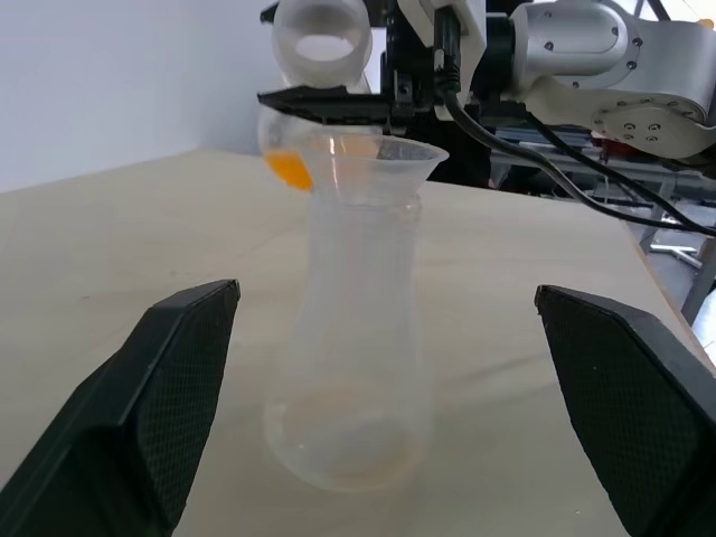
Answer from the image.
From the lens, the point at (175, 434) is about 66 millimeters away.
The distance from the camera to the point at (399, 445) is 225 millimeters.
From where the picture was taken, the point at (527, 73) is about 237 millimeters away.
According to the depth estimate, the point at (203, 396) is 76 millimeters from the camera.
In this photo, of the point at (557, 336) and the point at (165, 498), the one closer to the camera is the point at (165, 498).
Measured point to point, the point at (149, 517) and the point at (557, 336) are 80 millimeters apart.
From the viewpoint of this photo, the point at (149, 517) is 63 millimeters away.
